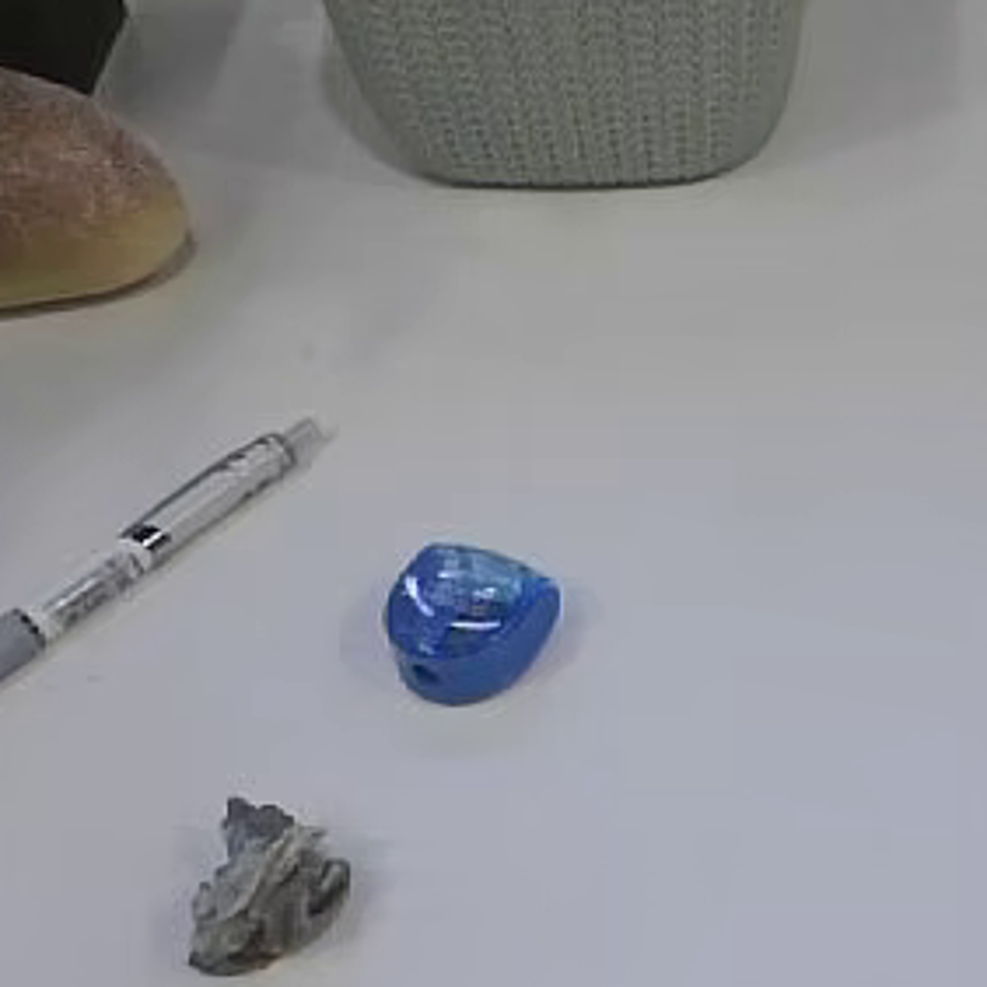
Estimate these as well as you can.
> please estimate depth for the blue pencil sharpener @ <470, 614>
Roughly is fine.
41 centimeters
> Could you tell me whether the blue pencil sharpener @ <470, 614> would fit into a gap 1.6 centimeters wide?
Nope
